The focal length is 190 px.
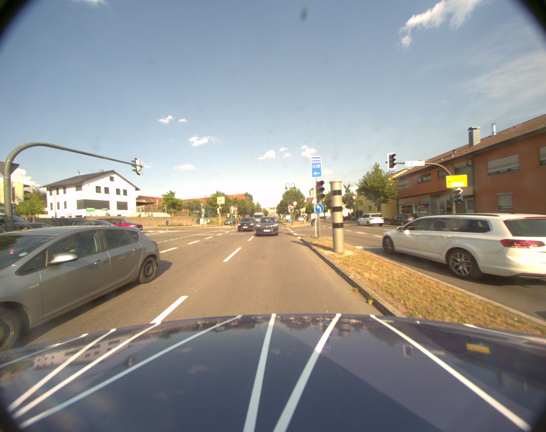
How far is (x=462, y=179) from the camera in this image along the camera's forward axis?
16097 mm

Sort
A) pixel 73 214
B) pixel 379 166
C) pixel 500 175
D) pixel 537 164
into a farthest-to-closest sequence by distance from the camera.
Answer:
pixel 73 214, pixel 379 166, pixel 500 175, pixel 537 164

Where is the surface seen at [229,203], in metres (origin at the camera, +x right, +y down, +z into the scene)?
(-11.17, -3.53, 47.69)

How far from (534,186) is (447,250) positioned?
18.3 meters

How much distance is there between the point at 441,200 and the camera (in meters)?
23.7

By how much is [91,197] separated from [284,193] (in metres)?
38.6

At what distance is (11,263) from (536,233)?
8.92m

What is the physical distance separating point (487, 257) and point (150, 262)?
24.7ft

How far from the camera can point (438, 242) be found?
192 inches

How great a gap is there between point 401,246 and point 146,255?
7.48 meters

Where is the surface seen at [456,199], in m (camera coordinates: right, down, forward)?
(15.20, -1.53, 16.00)

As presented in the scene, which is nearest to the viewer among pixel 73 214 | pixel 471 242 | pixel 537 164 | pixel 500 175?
pixel 471 242

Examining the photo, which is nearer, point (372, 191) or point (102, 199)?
point (372, 191)

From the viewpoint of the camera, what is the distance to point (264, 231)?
15026 mm

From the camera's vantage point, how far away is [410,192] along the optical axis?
1079 inches

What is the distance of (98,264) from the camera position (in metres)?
3.46

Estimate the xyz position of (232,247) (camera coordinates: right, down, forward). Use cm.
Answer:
(-237, 166, 1085)

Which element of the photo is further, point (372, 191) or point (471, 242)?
point (372, 191)

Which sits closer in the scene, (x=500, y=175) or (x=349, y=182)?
(x=500, y=175)

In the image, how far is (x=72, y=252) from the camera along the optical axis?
3.30 m

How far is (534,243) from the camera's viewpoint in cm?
342

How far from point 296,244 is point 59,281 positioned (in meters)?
9.64

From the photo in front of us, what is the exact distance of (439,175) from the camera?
2244 cm
